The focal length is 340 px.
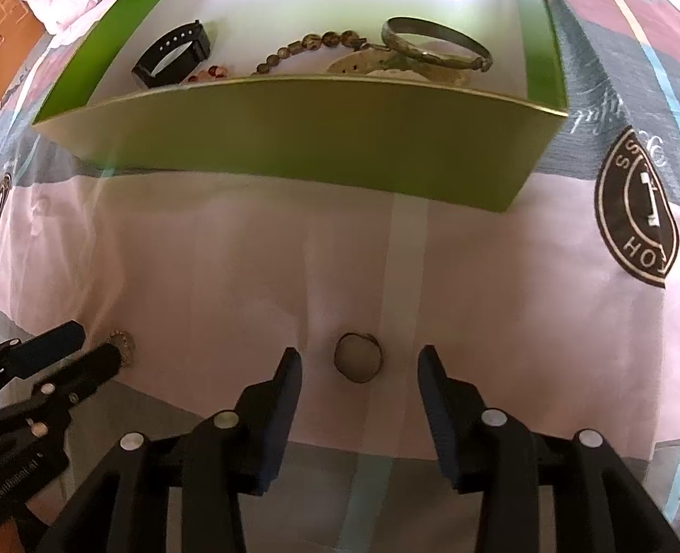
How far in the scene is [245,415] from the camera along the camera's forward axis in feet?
0.269

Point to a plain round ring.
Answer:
[357, 356]

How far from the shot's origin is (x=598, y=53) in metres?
0.116

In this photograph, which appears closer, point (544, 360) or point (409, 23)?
point (544, 360)

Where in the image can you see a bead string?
[308, 46]

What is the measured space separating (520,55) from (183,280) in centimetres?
19.5

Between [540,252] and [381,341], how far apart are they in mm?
78

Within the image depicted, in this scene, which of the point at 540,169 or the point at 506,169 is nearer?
the point at 506,169

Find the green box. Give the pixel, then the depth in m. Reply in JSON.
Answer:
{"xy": [312, 133], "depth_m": 0.109}

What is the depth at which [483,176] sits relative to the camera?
0.355 ft

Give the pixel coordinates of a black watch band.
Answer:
(171, 53)

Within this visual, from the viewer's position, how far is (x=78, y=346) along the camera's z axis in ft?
0.500

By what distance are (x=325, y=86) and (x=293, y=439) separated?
0.436 ft

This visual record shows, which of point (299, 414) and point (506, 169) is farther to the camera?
point (299, 414)

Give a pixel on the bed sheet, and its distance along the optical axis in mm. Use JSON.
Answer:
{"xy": [504, 297], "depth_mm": 125}

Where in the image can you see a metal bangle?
[435, 43]

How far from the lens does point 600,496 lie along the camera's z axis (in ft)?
0.140

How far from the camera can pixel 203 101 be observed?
0.318 feet

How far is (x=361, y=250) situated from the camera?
0.462 feet

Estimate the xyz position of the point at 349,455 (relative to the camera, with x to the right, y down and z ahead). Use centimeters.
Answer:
(0.3, 7.5, 12.6)

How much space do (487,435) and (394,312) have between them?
70 millimetres

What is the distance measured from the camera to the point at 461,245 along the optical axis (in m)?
0.133

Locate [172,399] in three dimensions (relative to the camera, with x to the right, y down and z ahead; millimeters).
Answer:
(-85, 62, 146)
